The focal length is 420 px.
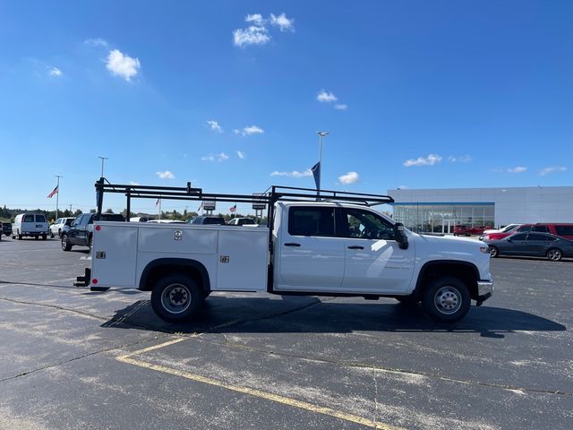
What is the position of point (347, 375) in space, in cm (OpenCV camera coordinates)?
(69, 180, 469)

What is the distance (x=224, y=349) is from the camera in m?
5.54

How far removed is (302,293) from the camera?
7.03 metres

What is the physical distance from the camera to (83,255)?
1862cm

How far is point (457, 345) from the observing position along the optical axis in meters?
5.96

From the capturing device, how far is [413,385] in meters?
4.45

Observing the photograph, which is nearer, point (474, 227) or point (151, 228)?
point (151, 228)

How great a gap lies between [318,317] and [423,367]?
277cm

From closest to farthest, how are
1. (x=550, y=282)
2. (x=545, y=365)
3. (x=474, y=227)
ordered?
(x=545, y=365) → (x=550, y=282) → (x=474, y=227)

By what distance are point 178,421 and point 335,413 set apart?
138 cm

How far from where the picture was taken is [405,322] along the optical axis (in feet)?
24.1

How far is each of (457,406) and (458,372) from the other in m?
0.99

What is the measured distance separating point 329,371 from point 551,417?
7.06 ft

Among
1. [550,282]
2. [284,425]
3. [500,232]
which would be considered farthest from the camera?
[500,232]

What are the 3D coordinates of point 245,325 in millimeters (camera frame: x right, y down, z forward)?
(-663, 1800, 6832)

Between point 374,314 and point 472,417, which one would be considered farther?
point 374,314

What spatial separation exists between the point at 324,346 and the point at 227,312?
8.48ft

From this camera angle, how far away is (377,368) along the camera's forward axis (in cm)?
493

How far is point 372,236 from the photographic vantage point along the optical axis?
7.04 meters

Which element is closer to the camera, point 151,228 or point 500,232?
point 151,228

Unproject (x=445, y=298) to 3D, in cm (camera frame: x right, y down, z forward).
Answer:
(268, 141, 707)

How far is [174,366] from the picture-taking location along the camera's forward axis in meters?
4.88

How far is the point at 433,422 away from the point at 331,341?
8.03ft
